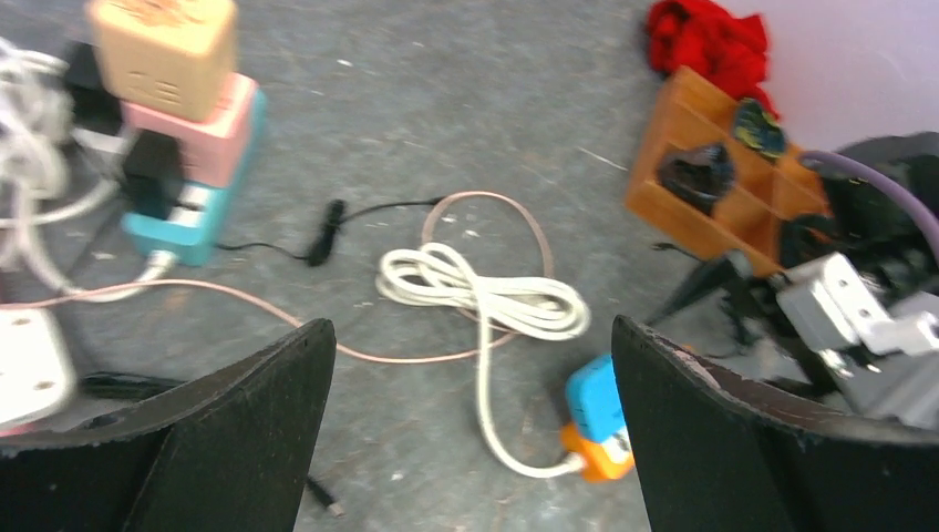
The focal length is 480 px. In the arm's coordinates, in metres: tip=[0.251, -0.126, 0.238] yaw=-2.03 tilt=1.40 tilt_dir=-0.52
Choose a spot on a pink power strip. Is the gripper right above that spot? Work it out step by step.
Pink power strip: pixel (213, 139)
Going straight down, the gripper lands at: (350, 443)
Gap right in the image ≈ -0.122 m
Gap up in the image ≈ 0.163 m
Image right, in the arm's axes = (cos(yaw), sin(yaw)) = (cos(-2.03), sin(-2.03)) = (-0.443, -0.896)
Image up, in the arm's axes = (-sin(yaw), cos(yaw)) = (0.896, -0.443)
Move = gap right × image right + gap up × image up = -0.122 × (-0.443, -0.896) + 0.163 × (0.896, -0.443) = (0.200, 0.037) m
New position = tip + move = (0.251, -0.126) + (0.200, 0.037) = (0.451, -0.089) m
Length of the move = √(0.200² + 0.037²) = 0.203 m
Lined up (within 0.02 m)? 0.203 ≥ 0.02, so no
